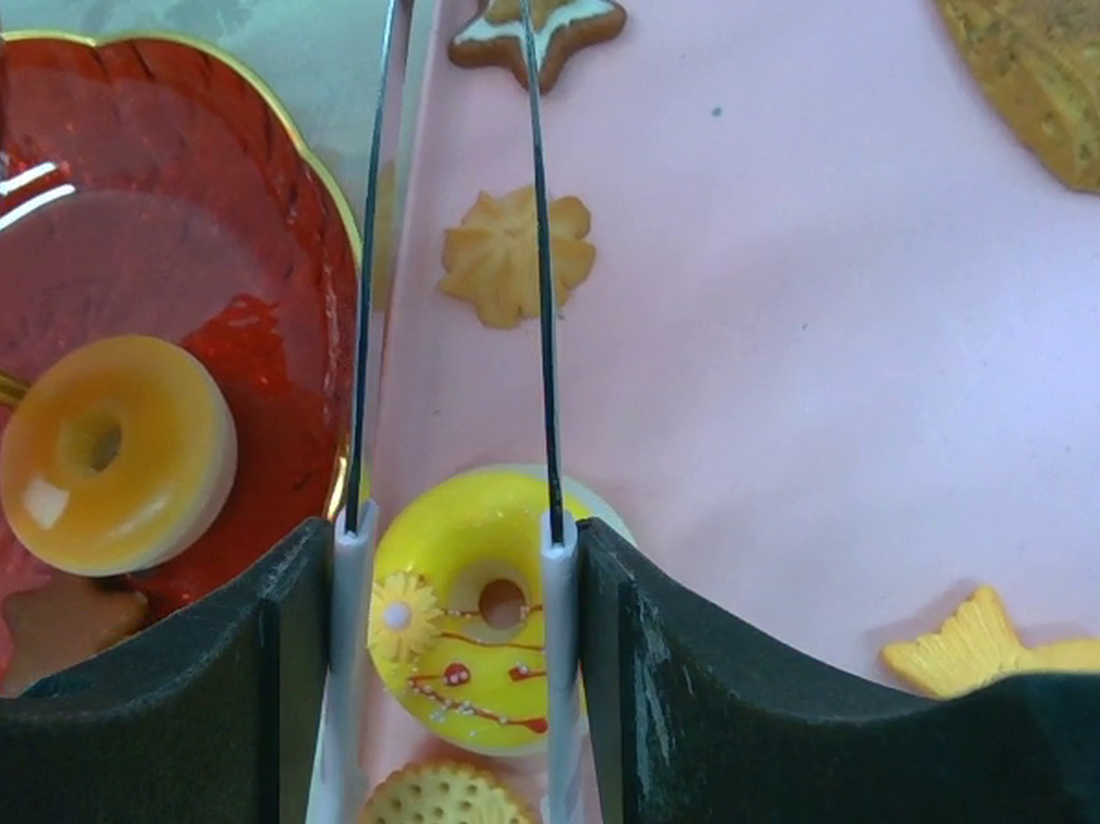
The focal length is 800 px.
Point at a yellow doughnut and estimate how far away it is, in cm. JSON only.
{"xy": [118, 436], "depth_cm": 21.7}
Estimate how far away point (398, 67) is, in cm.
25.8
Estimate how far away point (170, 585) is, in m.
0.231
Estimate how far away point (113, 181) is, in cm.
27.1
